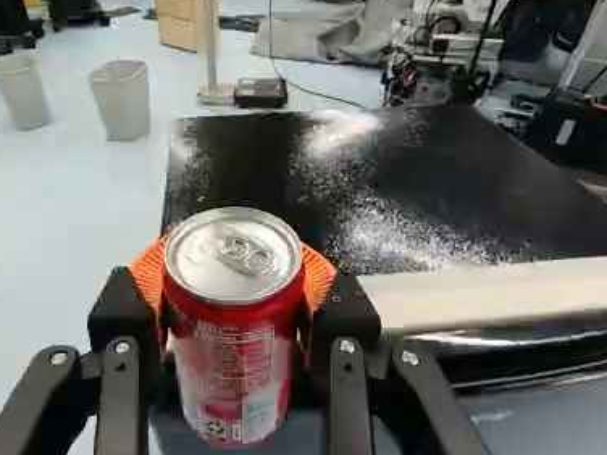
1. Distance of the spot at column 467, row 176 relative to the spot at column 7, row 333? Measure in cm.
129.5 cm
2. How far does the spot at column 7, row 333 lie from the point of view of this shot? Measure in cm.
106.9 cm
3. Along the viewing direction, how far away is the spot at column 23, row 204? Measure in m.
1.525 m
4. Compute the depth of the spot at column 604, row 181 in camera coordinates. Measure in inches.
50.1 in
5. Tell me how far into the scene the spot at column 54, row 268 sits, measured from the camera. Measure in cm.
128.1 cm
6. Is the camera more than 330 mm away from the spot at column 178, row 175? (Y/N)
Y
